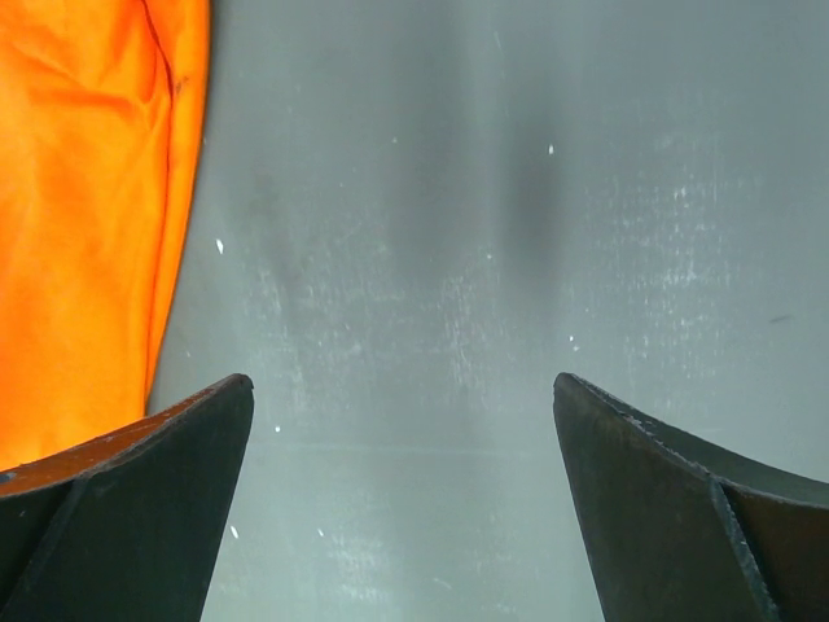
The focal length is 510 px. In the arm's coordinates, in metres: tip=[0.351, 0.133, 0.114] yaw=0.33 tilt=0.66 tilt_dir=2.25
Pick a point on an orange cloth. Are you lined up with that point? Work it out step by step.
Orange cloth: at (105, 77)
Where the gripper would land, going straight down: (457, 306)
Error right in the picture ≈ -0.158 m
Error up in the picture ≈ 0.102 m
Picture right, in the arm's axes = (cos(yaw), sin(yaw)) = (cos(0.33), sin(0.33)) = (0.946, 0.324)
Picture up, in the arm's axes = (-sin(yaw), cos(yaw)) = (-0.324, 0.946)
Move = error right * picture right + error up * picture up = -0.158 * (0.946, 0.324) + 0.102 * (-0.324, 0.946) = (-0.183, 0.045) m
New position = tip + move = (0.351, 0.133) + (-0.183, 0.045) = (0.168, 0.178) m
Distance to move = sqrt((-0.183)^2 + 0.045^2) = 0.188 m
Lined up (within 0.02 m)? 0.188 >= 0.02, so no
